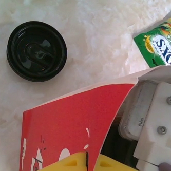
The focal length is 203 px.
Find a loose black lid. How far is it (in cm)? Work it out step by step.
Pixel: (36, 51)
Edges: (37, 21), (37, 82)
Span in the image = 82 − 21 = 61 px
Physical span ≈ 9.2 cm
Distance from the camera = focal length × physical span / span in the image = 203 × 9.2 / 61 = 30.6 cm
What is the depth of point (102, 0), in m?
0.41
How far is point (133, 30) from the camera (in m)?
0.43
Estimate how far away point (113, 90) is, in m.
0.08
